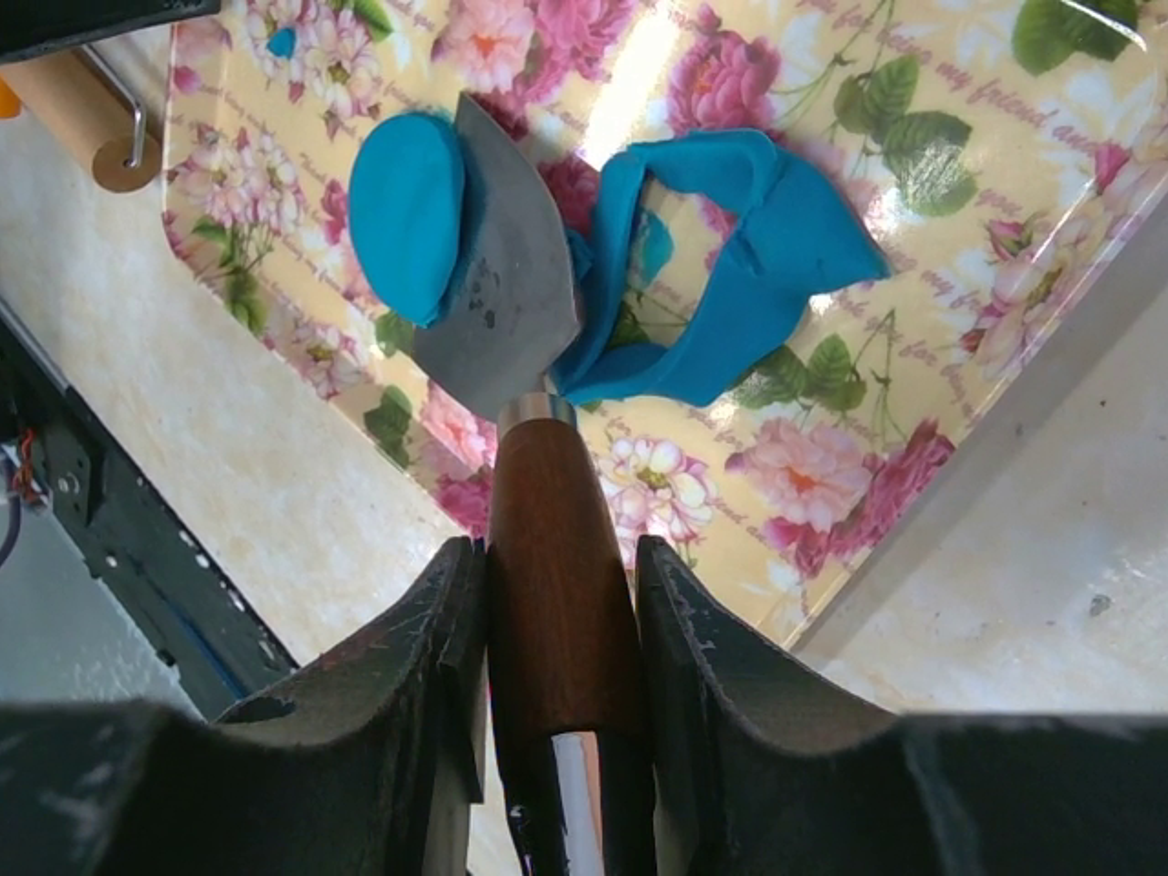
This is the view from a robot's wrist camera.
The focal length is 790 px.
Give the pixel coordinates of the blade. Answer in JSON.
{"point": [508, 302]}
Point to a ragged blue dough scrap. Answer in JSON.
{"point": [736, 256]}
